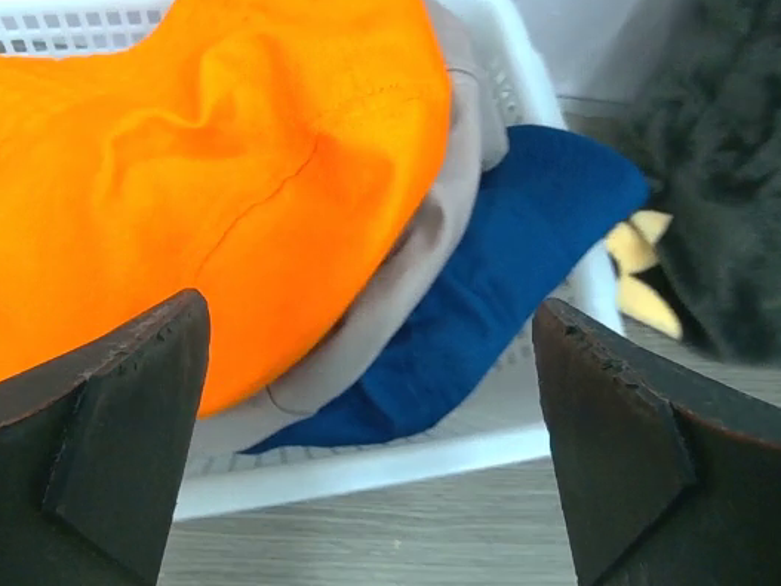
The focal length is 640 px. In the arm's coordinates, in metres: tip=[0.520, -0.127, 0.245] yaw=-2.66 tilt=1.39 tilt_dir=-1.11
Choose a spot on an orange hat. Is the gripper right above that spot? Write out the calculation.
Orange hat: pixel (57, 236)
Going straight down, the gripper lands at: (339, 402)
Offset right in the picture ~ -0.095 m
Offset up in the picture ~ 0.042 m
Picture right, in the arm's axes = (cos(yaw), sin(yaw)) = (cos(-2.66), sin(-2.66)) = (-0.886, -0.463)
Picture up, in the arm's axes = (-sin(yaw), cos(yaw)) = (0.463, -0.886)
Move = offset right * picture right + offset up * picture up = -0.095 * (-0.886, -0.463) + 0.042 * (0.463, -0.886) = (0.104, 0.007) m
Goal = tip + move = (0.520, -0.127) + (0.104, 0.007) = (0.624, -0.120) m
Length of the move = sqrt(0.104**2 + 0.007**2) = 0.104 m
Lined up (within 0.02 m)? 0.104 >= 0.02, so no
